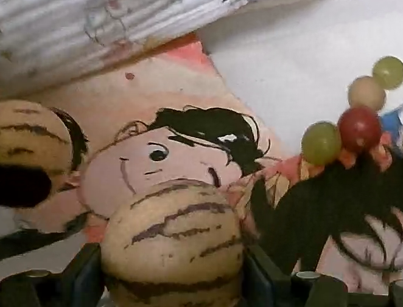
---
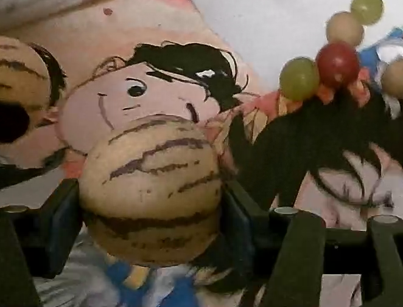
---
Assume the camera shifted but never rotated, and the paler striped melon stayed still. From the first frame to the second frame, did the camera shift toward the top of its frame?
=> no
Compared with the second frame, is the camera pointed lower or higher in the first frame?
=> higher
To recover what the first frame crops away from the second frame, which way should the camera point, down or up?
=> down
